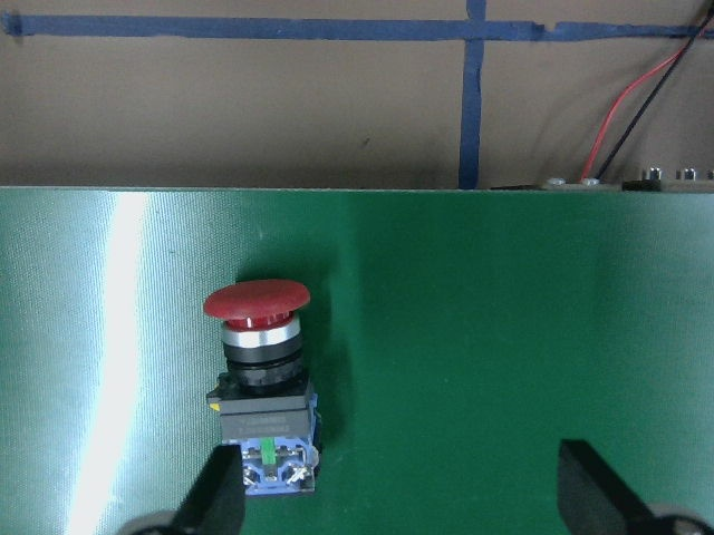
> 0.1m — is the point at (312, 61) closer than that to the camera?
nope
> Looking at this photo, what's the depth of the point at (694, 164)? Reply in plain English.
In camera coordinates, the point at (694, 164) has a depth of 0.274m.
> Which lies at a shorter distance from the camera: the point at (144, 353) or the point at (279, 55)? Reply in plain English.
Looking at the point at (144, 353) and the point at (279, 55), what sits nearer the lens is the point at (144, 353).
